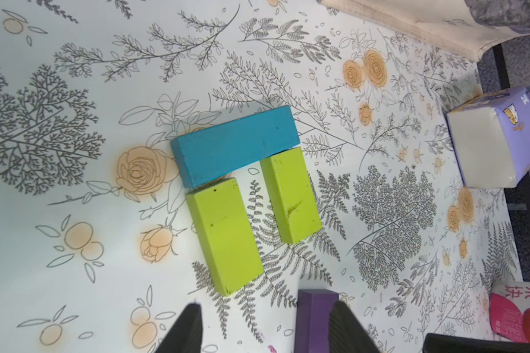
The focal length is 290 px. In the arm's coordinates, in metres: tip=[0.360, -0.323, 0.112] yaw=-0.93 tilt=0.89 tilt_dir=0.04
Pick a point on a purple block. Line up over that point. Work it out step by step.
Purple block: pixel (314, 342)
Going straight down, the gripper lands at: (171, 275)
Error right in the image ≈ 0.098 m
Error up in the image ≈ -0.047 m
Image right, in the arm's axes = (cos(yaw), sin(yaw)) = (cos(-0.93), sin(-0.93)) = (0.598, -0.802)
Image up, in the arm's axes = (-sin(yaw), cos(yaw)) = (0.802, 0.598)
Move = error right · image right + error up · image up = 0.098 · (0.598, -0.802) + (-0.047) · (0.802, 0.598) = (0.021, -0.107) m
New position = tip + move = (0.360, -0.323) + (0.021, -0.107) = (0.381, -0.430) m
Length of the move = √(0.021² + (-0.107)²) = 0.109 m
Already lined up (within 0.02 m)? 0.109 ≥ 0.02, so no
